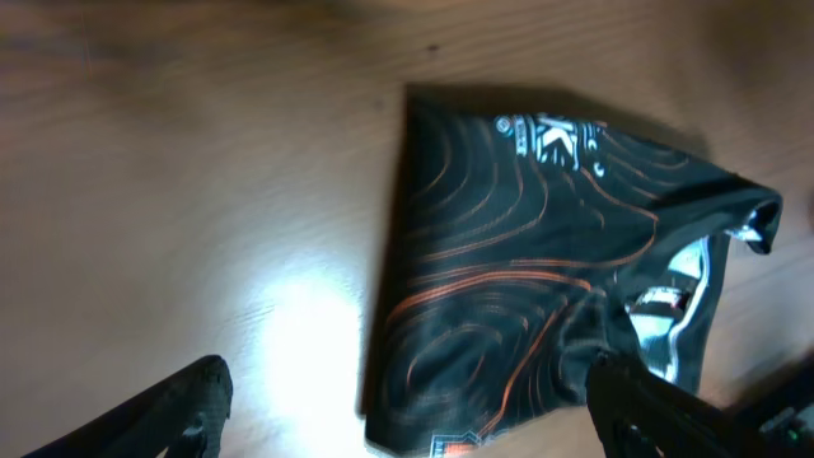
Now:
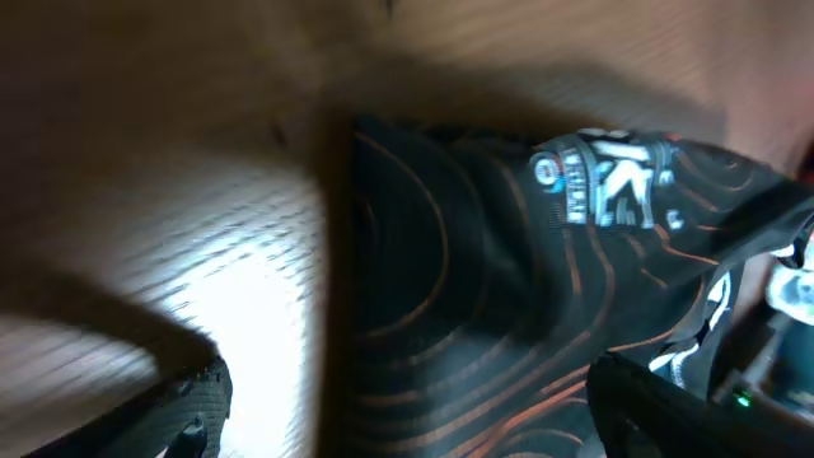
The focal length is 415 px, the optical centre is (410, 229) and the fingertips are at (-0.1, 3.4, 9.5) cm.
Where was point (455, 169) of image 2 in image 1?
[455, 118]
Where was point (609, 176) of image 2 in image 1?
[545, 133]
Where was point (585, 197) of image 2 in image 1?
[527, 141]
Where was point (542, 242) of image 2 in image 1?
[501, 161]
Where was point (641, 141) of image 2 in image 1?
[571, 121]
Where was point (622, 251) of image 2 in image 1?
[556, 178]
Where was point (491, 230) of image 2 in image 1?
[472, 151]
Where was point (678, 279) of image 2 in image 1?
[617, 218]
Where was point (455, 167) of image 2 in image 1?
[455, 117]
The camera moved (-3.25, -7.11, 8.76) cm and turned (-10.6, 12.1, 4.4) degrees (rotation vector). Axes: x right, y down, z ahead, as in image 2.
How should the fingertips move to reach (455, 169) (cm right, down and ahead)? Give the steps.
Match in image 1: (455, 118)
Lens distortion: small
With the camera's turn undone = (455, 118) rotated by (10.6, -12.1, -4.4) degrees = (354, 30)
Shift in y = 30 − 169 = -139 px
Pixels from centre = 30 − 229 = -199 px
Depth = (focal length × move down − pixels from centre × move ahead) ÷ shift = (415 × (-7.11) − (-199) × 8.76) ÷ (-139) = (-2950.65 − (-1743.24)) ÷ (-139) = -1207.41 ÷ (-139) = 8.7 cm
Right of the camera = (x − centre x) × depth ÷ focal length = (455 − 410) × 8.7 ÷ 415 = 0.9 cm
Down from the camera = (y − centre y) × depth ÷ focal length = (169 − 229) × 8.7 ÷ 415 = -1.3 cm
From the fingertips = (right, down, depth) − fingertips = (0.9, -1.3, 8.7) − (-0.1, 3.4, 9.5) = (1.0, -4.7, -0.8) cm
Would closing now pinch that exact spot? no
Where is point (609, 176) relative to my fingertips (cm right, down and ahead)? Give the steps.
Match in image 1: (545, 133)
Lens distortion: small
With the camera's turn undone = (545, 133) rotated by (10.6, -12.1, -4.4) degrees = (448, 46)
Shift in x = 448 − 609 = -161 px
Pixels from centre = 448 − 410 = 38 px
Depth = (focal length × move right − pixels from centre × move ahead) ÷ shift = (415 × (-3.25) − 38 × 8.76) ÷ (-161) = (-1348.75 − 332.88) ÷ (-161) = -1681.63 ÷ (-161) = 10.4 cm
Right of the camera = (x − centre x) × depth ÷ focal length = (609 − 410) × 10.4 ÷ 415 = 5.0 cm
Down from the camera = (y − centre y) × depth ÷ focal length = (176 − 229) × 10.4 ÷ 415 = -1.3 cm
From the fingertips = (right, down, depth) − fingertips = (5.0, -1.3, 10.4) − (-0.1, 3.4, 9.5) = (5.1, -4.7, 0.9) cm
Would closing now pinch that exact spot? no
